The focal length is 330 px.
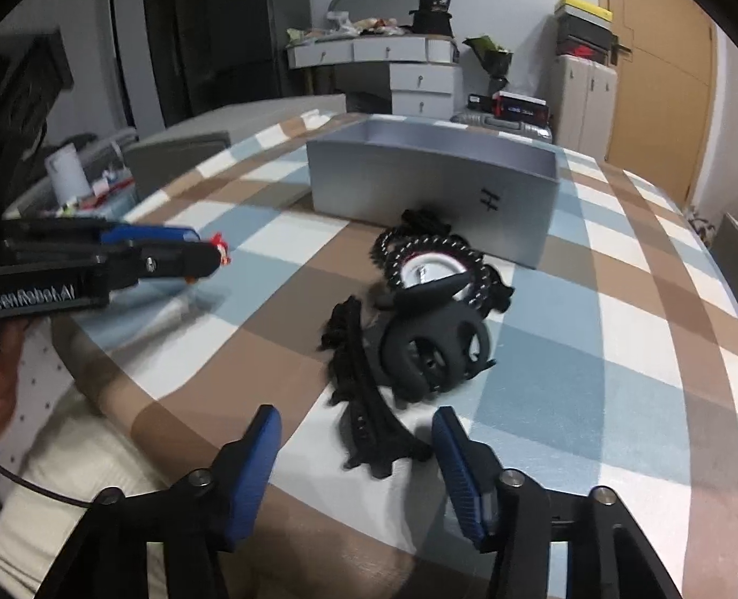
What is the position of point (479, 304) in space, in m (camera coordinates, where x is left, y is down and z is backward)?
(-0.054, 0.002, -0.156)

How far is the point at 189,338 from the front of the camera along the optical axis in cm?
16.6

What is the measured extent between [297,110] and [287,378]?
566mm

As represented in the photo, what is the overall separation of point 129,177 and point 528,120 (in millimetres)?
1591

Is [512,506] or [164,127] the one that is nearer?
[512,506]

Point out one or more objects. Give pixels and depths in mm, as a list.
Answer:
- round badge (422, 271): 167 mm
- box (430, 180): 206 mm
- long black hair clip (365, 405): 124 mm

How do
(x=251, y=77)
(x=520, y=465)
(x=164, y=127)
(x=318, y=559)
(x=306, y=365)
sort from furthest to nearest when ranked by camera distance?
(x=164, y=127)
(x=251, y=77)
(x=306, y=365)
(x=520, y=465)
(x=318, y=559)

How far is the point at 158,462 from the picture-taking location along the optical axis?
0.349 ft

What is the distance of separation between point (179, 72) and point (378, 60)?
5.370ft

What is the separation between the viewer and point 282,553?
86 mm

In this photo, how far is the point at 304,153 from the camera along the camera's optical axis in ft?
1.398

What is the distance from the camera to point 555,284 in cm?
19.3

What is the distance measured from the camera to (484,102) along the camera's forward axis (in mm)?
1318

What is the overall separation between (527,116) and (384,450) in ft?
5.105

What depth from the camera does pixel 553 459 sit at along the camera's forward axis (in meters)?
0.108

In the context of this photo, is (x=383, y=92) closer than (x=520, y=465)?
No

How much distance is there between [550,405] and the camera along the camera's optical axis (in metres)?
0.128

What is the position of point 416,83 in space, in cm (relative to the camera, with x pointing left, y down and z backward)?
(-25.5, -114.8, -146.8)
